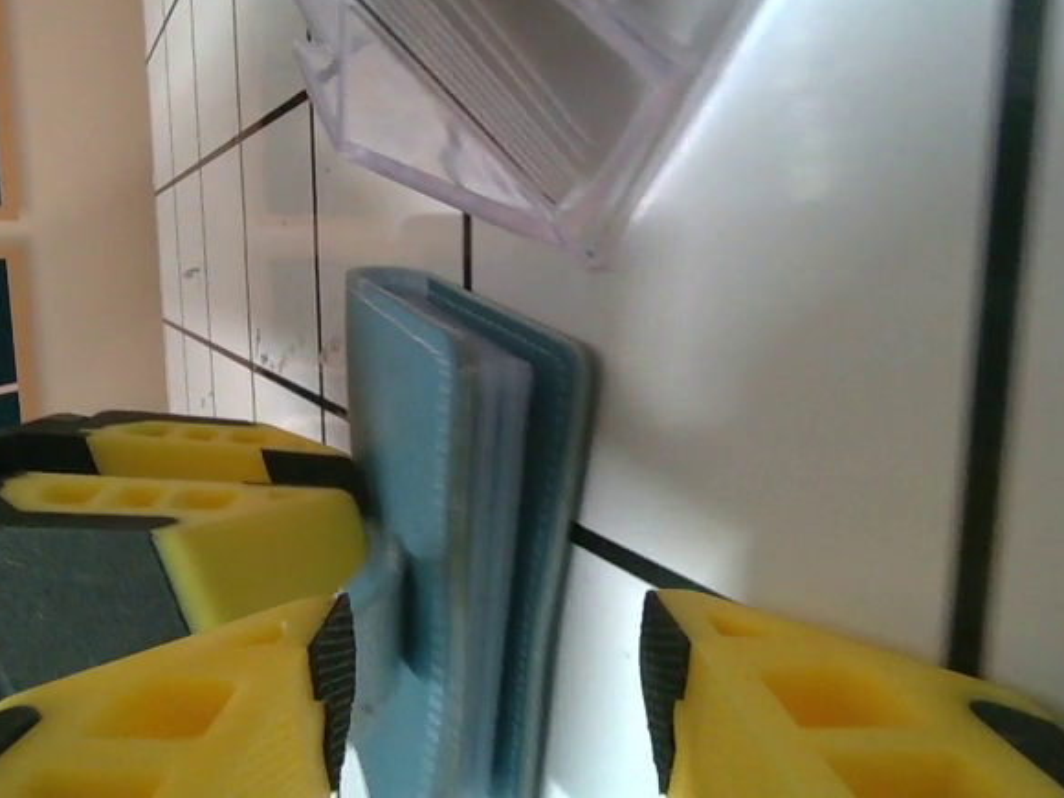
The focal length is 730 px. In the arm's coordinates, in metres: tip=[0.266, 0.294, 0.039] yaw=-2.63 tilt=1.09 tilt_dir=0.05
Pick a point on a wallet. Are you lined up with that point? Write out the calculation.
Wallet: at (468, 395)
Going straight down, the gripper lands at: (664, 589)
Error right in the image: about -0.015 m
Error up in the image: about 0.029 m
Image right, in the arm's axes = (cos(yaw), sin(yaw)) = (cos(-2.63), sin(-2.63)) = (-0.872, -0.490)
Image up, in the arm's axes = (-sin(yaw), cos(yaw)) = (0.490, -0.872)
Move = error right * image right + error up * image up = -0.015 * (-0.872, -0.490) + 0.029 * (0.490, -0.872) = (0.027, -0.018) m
Goal = tip + move = (0.266, 0.294) + (0.027, -0.018) = (0.293, 0.276) m
Distance to move = sqrt(0.027^2 + (-0.018)^2) = 0.032 m
Lined up (within 0.02 m)? 0.032 >= 0.02, so no
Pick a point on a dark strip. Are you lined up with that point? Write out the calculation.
Dark strip: at (998, 365)
Going straight down, the gripper lands at: (664, 589)
Error right in the image: about 0.044 m
Error up in the image: about 0.035 m
Image right, in the arm's axes = (cos(yaw), sin(yaw)) = (cos(-2.63), sin(-2.63)) = (-0.872, -0.490)
Image up, in the arm's axes = (-sin(yaw), cos(yaw)) = (0.490, -0.872)
Move = error right * image right + error up * image up = 0.044 * (-0.872, -0.490) + 0.035 * (0.490, -0.872) = (-0.021, -0.052) m
Goal = tip + move = (0.266, 0.294) + (-0.021, -0.052) = (0.245, 0.242) m
Distance to move = sqrt((-0.021)^2 + (-0.052)^2) = 0.056 m
Lined up (within 0.02 m)? 0.056 >= 0.02, so no
